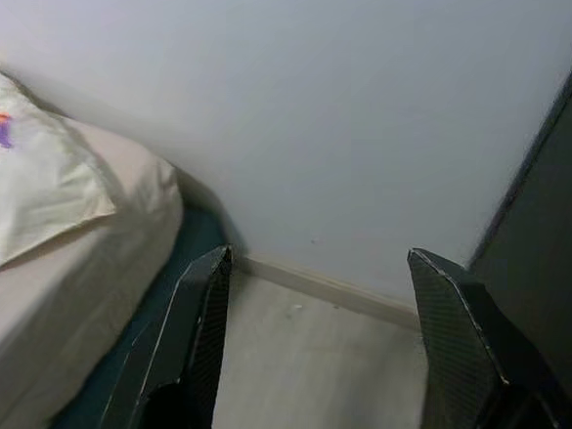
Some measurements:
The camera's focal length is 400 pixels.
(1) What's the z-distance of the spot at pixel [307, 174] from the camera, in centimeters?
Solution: It's 64.1 cm away.
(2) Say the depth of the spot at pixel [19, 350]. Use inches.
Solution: Looks like 19.3 in.
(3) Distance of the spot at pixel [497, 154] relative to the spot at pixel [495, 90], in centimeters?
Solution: My estimate is 8.7 cm.
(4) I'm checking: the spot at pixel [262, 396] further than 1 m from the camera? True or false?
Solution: false
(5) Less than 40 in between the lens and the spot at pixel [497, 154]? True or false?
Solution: true
